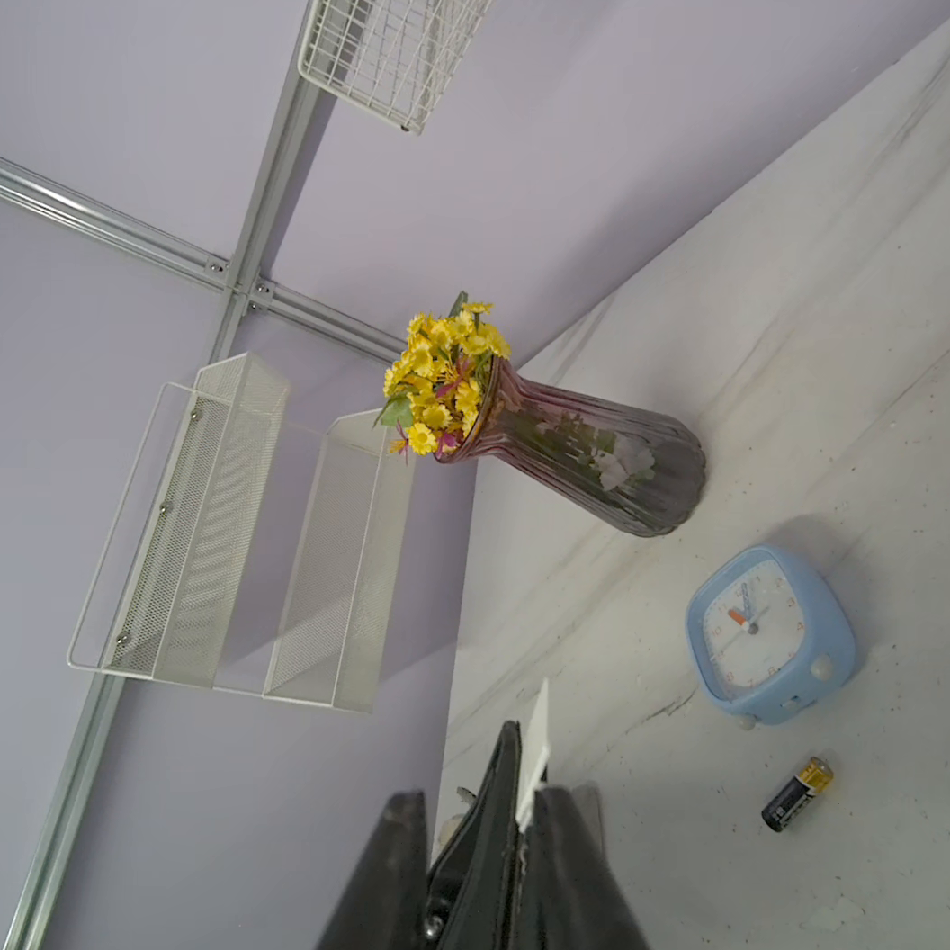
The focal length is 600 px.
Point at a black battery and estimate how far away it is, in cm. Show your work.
Position in the image: (800, 793)
Endpoints: (766, 825), (826, 765)
Size in the image = sqrt((826 - 766)**2 + (825 - 765)**2) = 85 px
Physical size ~ 5.1 cm
Distance = focal length * physical size / size in the image = 600 * 5.1 / 85 = 36.0 cm
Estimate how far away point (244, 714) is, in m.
0.710
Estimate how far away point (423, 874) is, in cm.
8.1
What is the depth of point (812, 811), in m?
0.362
